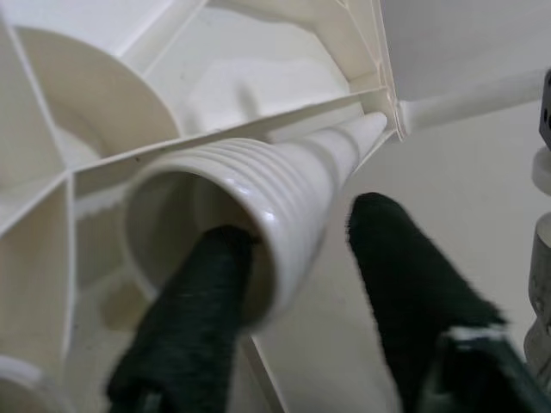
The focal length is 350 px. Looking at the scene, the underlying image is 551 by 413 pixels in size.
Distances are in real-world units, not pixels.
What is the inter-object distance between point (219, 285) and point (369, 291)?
33mm

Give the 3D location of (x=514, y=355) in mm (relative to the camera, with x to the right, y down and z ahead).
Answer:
(39, 24, 58)

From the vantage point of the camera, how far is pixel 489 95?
417mm

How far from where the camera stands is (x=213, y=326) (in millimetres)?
64

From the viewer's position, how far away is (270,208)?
0.257 feet

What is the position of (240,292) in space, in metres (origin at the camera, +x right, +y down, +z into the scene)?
(-0.009, 0.018, 0.076)

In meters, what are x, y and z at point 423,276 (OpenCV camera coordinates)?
(0.026, 0.012, 0.064)

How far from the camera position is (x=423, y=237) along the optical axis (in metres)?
0.075

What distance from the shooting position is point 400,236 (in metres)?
0.076

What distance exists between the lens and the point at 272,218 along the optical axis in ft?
0.255

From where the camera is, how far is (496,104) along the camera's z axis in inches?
16.41

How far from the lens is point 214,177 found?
77 millimetres

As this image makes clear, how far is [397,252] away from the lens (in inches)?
2.83
